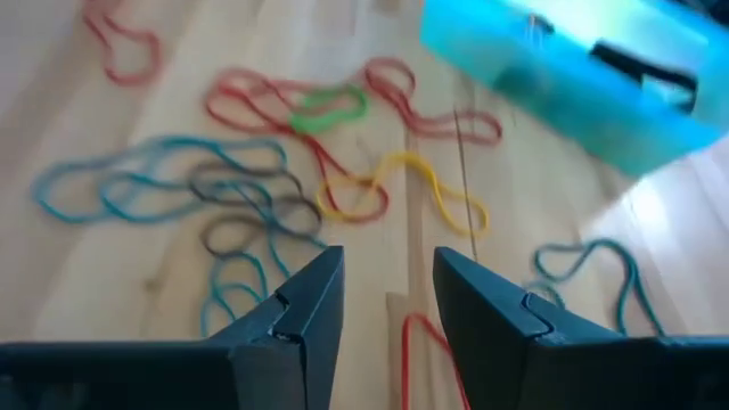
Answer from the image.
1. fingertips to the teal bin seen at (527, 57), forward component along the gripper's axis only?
about 21.9 centimeters
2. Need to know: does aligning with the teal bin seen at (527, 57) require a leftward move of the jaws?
no
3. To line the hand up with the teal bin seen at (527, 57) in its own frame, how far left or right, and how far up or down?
12.0 centimeters right, 6.1 centimeters up
